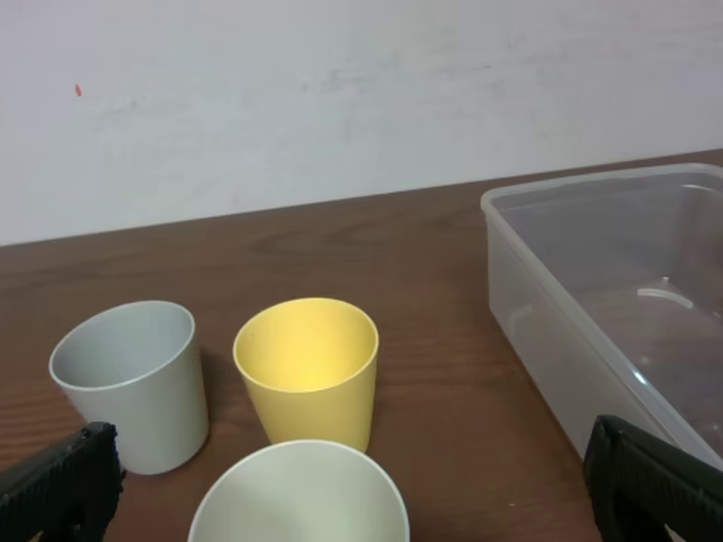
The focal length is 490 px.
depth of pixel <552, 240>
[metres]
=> 0.383
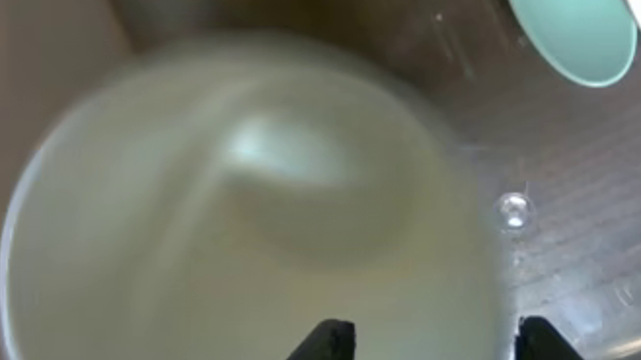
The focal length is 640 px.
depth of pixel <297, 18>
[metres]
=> 0.179
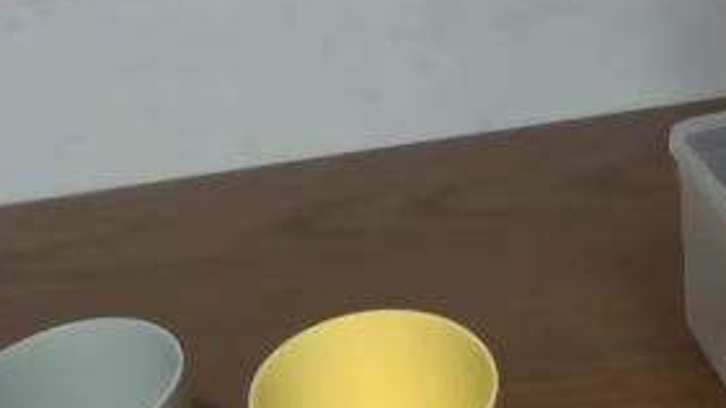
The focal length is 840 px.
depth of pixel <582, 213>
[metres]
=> 0.491
